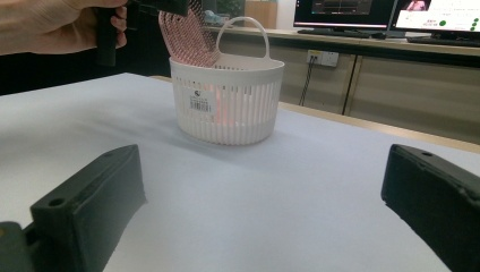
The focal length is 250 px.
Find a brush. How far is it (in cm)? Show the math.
Position in the image: (183, 30)
Edges: (166, 45), (207, 30)
Size in the image = sqrt((207 - 166)**2 + (45 - 30)**2) = 44 px
Physical size ~ 6.7 cm
Distance from the camera = focal length * physical size / size in the image = 250 * 6.7 / 44 = 38.1 cm
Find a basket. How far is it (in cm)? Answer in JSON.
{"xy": [226, 102], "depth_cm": 29.5}
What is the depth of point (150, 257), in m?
0.18
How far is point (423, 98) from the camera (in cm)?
125.9
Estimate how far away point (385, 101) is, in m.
1.35
